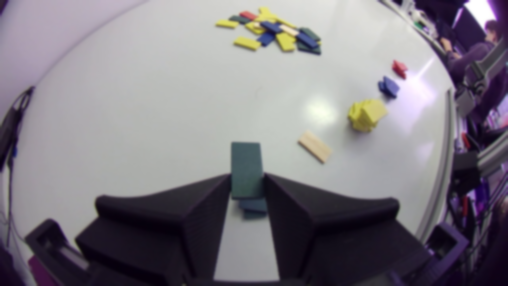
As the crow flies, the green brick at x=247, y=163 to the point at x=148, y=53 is 288 millimeters.
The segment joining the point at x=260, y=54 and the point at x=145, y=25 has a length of 306 millimeters.
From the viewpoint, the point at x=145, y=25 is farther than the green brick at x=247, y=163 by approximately 206 millimeters.
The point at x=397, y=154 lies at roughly 194 millimeters from the camera.
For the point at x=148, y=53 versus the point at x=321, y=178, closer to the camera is the point at x=321, y=178.
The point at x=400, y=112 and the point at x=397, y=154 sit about 91 millimeters from each other.
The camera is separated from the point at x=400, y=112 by 231 millimeters.
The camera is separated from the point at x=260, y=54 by 272 millimeters.
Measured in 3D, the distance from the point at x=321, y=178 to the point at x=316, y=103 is 102 millimeters.
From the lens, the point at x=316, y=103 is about 229 millimeters away.
